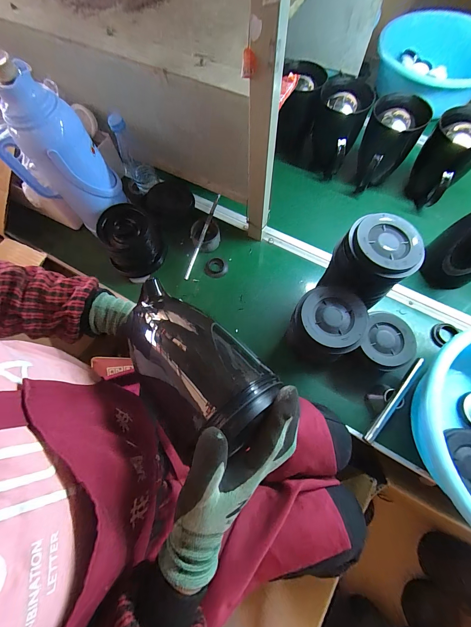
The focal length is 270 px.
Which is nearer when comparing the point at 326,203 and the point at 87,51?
the point at 87,51

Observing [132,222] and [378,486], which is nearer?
[378,486]

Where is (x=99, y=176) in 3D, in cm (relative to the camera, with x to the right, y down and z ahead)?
(-28.9, -29.2, 56.6)

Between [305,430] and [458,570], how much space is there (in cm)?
66.7

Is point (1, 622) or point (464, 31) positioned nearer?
point (1, 622)

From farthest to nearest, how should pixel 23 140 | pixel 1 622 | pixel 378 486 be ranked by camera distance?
1. pixel 378 486
2. pixel 23 140
3. pixel 1 622

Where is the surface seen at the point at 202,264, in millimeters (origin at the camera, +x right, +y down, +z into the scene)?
(-85, -129, 694)

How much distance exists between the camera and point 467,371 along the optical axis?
0.55 metres

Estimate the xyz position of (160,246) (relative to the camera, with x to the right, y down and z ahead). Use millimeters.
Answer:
(-194, -175, 692)

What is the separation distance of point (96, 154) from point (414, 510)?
118.6 centimetres

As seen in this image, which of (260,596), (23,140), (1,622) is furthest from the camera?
(260,596)

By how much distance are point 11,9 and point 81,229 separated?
1.323ft

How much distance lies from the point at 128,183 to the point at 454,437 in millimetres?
946

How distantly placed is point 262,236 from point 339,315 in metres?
0.34

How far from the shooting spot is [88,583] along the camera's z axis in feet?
0.59

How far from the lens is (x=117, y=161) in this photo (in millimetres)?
728

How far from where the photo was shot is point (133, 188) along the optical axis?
2.446ft

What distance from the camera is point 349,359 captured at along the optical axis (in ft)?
1.93

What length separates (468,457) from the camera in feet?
1.57

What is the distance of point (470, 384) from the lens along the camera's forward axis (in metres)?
0.54

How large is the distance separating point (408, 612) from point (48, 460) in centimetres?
105.7

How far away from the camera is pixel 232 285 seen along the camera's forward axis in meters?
0.68

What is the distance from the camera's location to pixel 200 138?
56.0 cm
